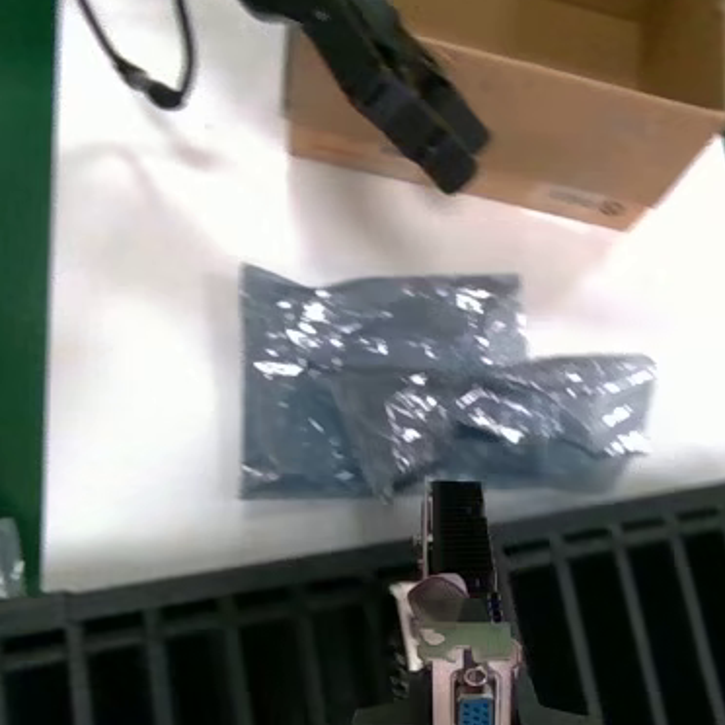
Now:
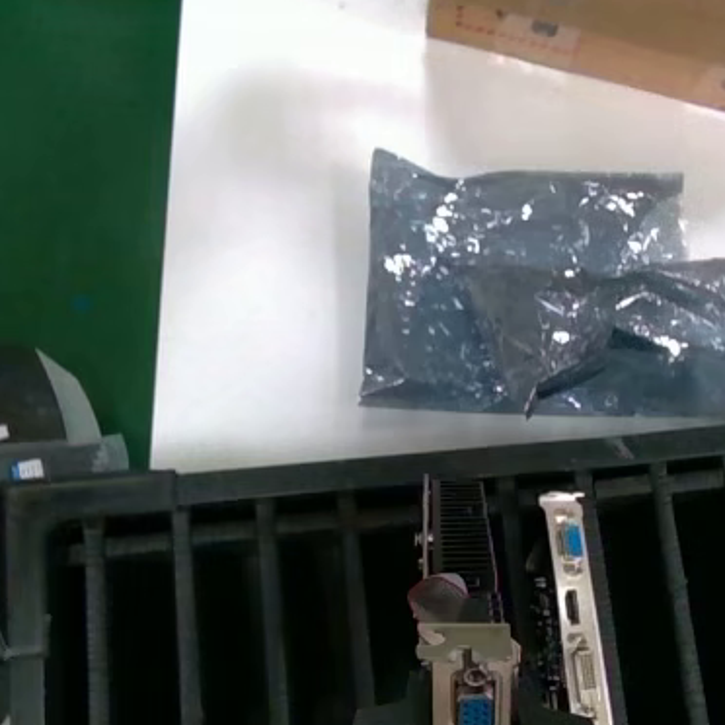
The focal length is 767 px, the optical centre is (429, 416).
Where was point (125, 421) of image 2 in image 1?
[15, 501]
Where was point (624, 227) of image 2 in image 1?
[471, 323]
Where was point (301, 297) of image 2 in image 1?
[181, 401]
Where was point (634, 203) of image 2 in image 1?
[479, 301]
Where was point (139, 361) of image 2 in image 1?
[25, 437]
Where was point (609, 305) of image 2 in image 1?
[453, 404]
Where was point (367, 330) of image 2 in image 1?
[244, 429]
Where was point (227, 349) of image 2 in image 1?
[112, 455]
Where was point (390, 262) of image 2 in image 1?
[262, 367]
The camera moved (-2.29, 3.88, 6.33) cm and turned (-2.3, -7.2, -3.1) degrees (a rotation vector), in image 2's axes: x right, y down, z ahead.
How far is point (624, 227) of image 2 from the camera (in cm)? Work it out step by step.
In image 1: (471, 323)
Lens distortion: small
Corrected for the turn = (471, 323) rotated by (2.3, 7.2, 3.1) degrees = (575, 295)
Shift in y = 295 - 227 = 68 px
Pixels from centre = 295 - 416 = -121 px
Depth = (focal length * move down - pixels from centre * move ahead) / shift = (767 * 3.88 - (-121) * 6.33) / 68 = (2975.96 - (-765.93)) / 68 = 3741.89 / 68 = 55.0 cm
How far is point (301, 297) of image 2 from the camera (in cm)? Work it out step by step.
In image 1: (181, 401)
Lens distortion: small
Corrected for the turn = (181, 401) rotated by (2.3, 7.2, 3.1) degrees = (285, 361)
Shift in y = 361 - 297 = 64 px
Pixels from centre = 361 - 416 = -55 px
Depth = (focal length * move down - pixels from centre * move ahead) / shift = (767 * 3.88 - (-55) * 6.33) / 64 = (2975.96 - (-348.15)) / 64 = 3324.11 / 64 = 51.9 cm
